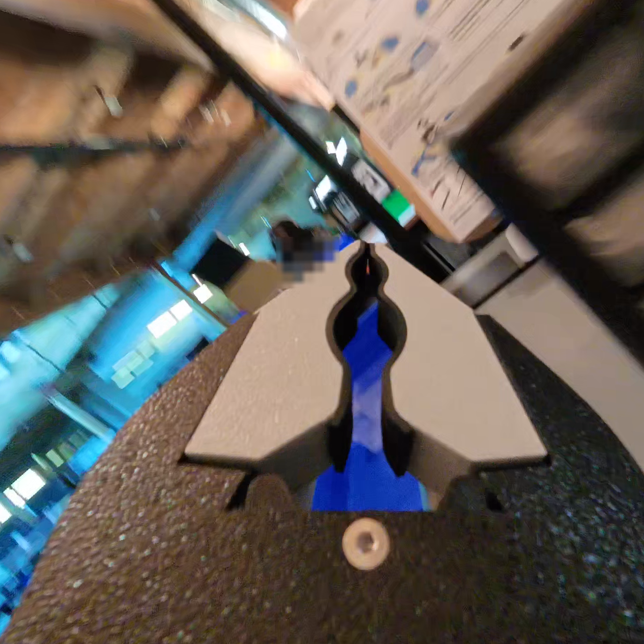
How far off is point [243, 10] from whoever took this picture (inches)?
119.2

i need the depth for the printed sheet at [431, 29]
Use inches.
16.5

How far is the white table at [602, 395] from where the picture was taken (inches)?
10.0

